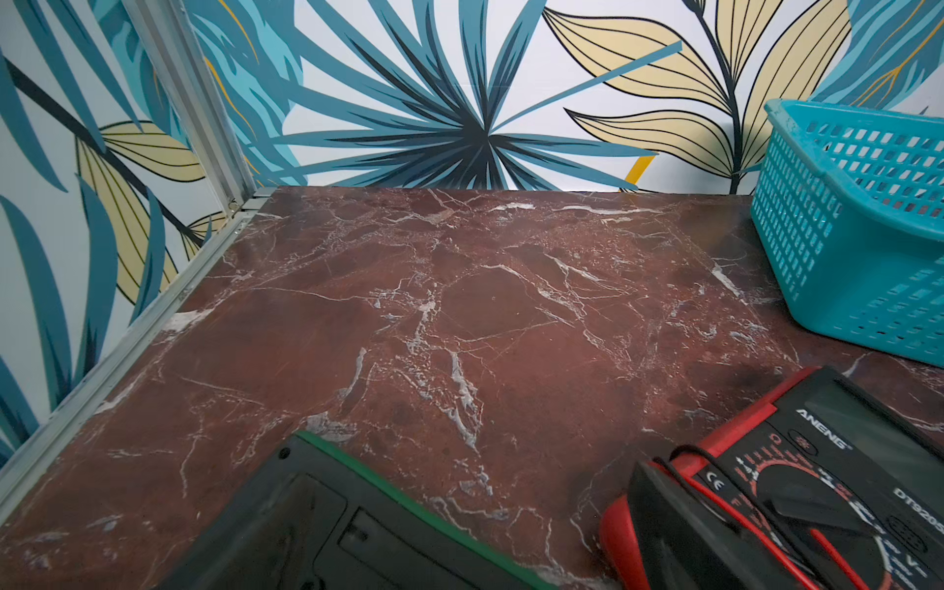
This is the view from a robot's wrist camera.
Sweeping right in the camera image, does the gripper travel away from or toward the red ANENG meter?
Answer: toward
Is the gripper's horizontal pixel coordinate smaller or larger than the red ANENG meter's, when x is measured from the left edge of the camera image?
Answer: smaller
